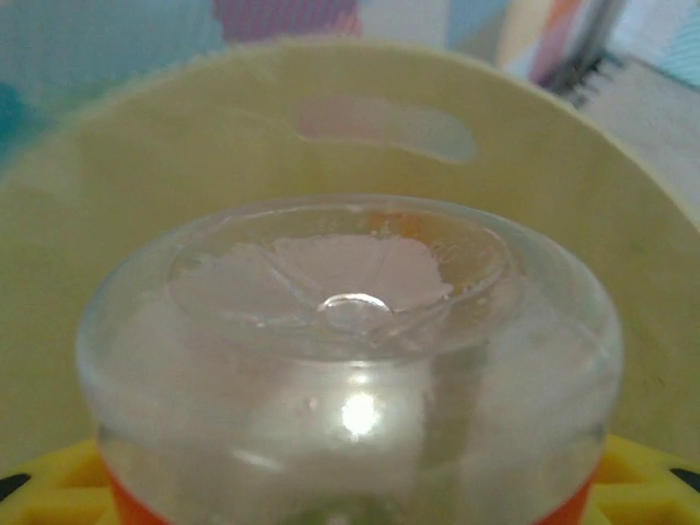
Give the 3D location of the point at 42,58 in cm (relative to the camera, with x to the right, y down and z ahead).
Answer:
(-11.1, -7.6, 15.6)

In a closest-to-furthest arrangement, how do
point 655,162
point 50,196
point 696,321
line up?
point 696,321 → point 50,196 → point 655,162

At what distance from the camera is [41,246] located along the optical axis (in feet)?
0.536

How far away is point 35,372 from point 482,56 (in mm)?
420

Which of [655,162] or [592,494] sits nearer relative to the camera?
[592,494]

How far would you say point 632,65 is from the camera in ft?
1.741

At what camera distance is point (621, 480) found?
6.1 cm

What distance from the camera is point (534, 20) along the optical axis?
430 millimetres

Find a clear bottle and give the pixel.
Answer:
[350, 329]

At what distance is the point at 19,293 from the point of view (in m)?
0.159

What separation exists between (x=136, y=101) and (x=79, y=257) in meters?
0.067

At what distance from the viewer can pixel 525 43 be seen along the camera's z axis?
1.478 feet

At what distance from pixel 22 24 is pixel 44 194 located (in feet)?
0.189

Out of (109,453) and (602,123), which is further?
(602,123)

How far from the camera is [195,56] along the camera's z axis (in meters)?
0.198

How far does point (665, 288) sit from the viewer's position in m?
0.132

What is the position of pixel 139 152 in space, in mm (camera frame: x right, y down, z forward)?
(-84, -46, 176)

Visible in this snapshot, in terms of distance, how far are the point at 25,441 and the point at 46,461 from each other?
131mm
